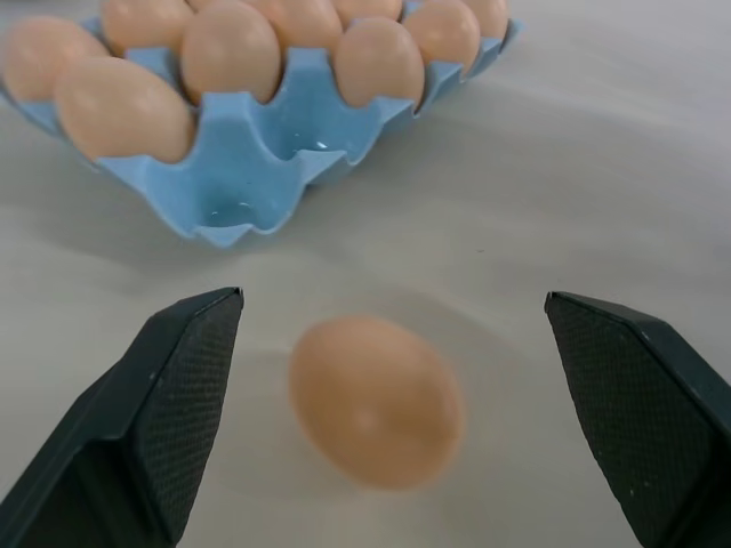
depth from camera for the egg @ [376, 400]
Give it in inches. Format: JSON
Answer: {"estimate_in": 4.3}
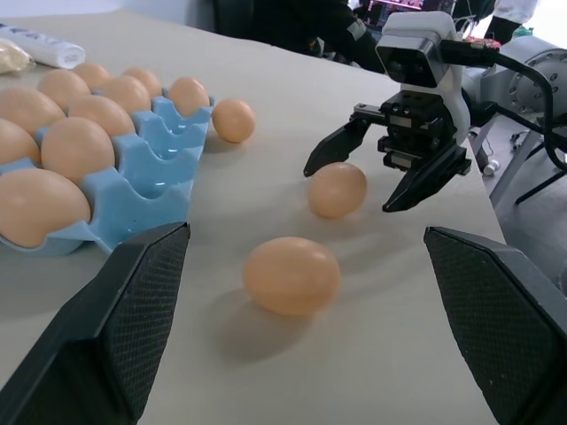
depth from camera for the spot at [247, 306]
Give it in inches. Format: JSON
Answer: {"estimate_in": 7.2}
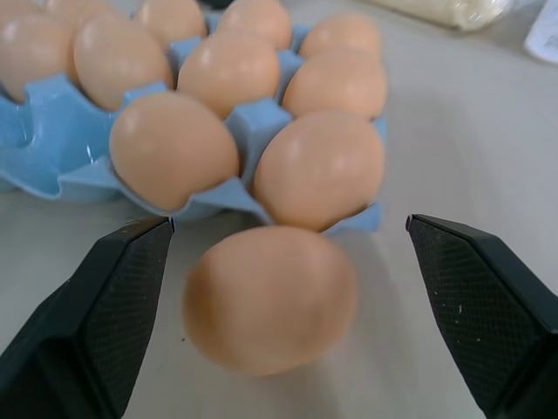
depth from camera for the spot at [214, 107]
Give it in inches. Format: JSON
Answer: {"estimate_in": 5.5}
